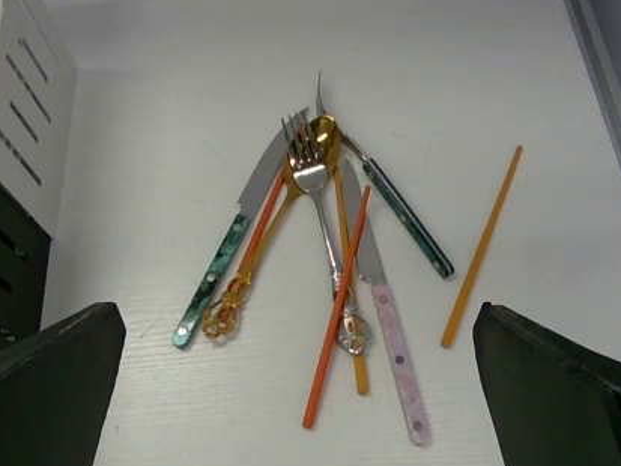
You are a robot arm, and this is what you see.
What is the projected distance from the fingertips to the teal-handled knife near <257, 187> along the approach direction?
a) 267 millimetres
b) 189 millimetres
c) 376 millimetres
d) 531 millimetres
a) 267 millimetres
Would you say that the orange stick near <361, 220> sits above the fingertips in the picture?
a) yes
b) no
a) yes
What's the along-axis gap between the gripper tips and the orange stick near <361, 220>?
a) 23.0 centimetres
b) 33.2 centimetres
a) 23.0 centimetres
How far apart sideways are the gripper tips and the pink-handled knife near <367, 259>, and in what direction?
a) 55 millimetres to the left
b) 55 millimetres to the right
b) 55 millimetres to the right
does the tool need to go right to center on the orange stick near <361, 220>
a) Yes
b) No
a) Yes
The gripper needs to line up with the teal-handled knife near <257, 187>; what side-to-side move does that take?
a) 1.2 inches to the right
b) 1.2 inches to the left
b) 1.2 inches to the left
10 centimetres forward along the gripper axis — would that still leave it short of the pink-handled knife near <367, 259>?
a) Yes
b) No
a) Yes
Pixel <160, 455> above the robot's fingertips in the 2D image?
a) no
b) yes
a) no
